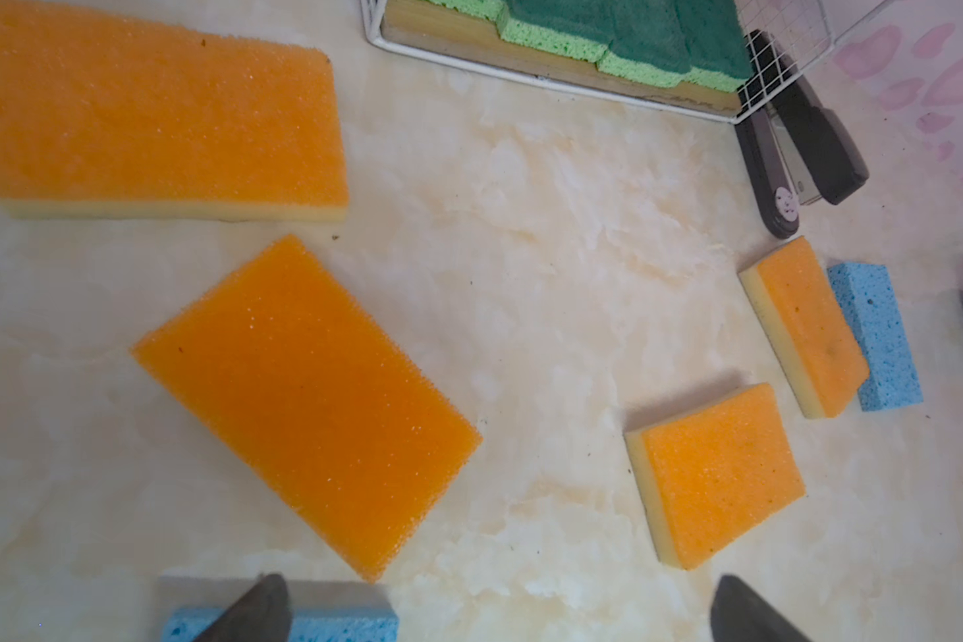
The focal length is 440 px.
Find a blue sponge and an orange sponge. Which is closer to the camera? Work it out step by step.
Blue sponge: pixel (857, 280), depth ≈ 38.1 cm
Orange sponge: pixel (273, 357), depth ≈ 16.4 cm
Depths: 16.4 < 38.1
Answer: orange sponge
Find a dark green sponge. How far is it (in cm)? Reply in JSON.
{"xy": [559, 14], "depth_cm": 25.1}
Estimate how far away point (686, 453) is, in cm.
24.5
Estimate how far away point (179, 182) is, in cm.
16.4
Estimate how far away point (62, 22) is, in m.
0.156
